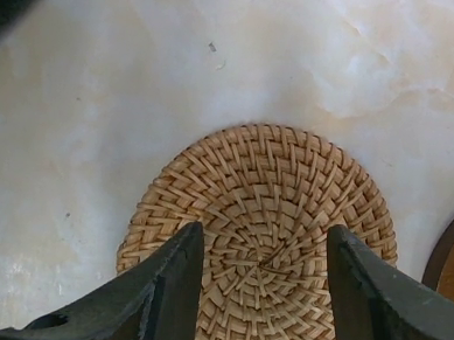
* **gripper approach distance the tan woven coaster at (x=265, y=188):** 2.0 cm
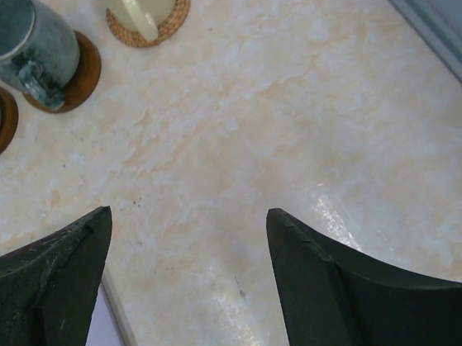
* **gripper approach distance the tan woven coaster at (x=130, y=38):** 29.8 cm
